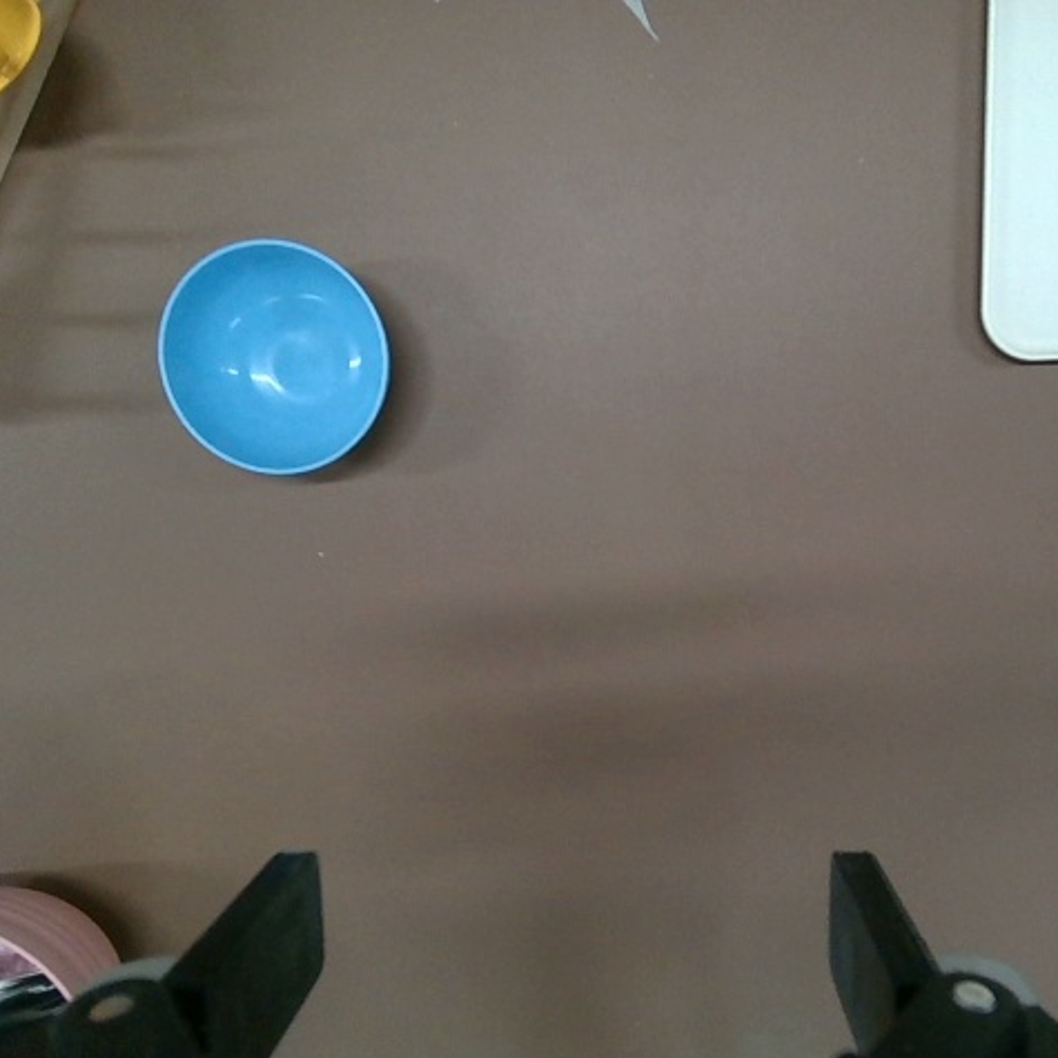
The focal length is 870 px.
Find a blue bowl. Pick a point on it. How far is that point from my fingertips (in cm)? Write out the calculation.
Where the fingertips would meet: pixel (578, 870), depth ≈ 16.4 cm
Blue bowl: pixel (272, 335), depth ≈ 53.7 cm
Ahead = object depth − fingertip depth = 53.7 − 16.4 = 37.3 cm
Right of the fingertips ≈ -21.5 cm
Down from the fingertips ≈ -19.3 cm
Distance = √(ahead² + right² + down²) = √(37.3² + (-21.5)² + (-19.3)²) = 47.2 cm
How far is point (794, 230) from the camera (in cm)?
54.0
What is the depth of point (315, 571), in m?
0.574
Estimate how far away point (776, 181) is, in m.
0.535
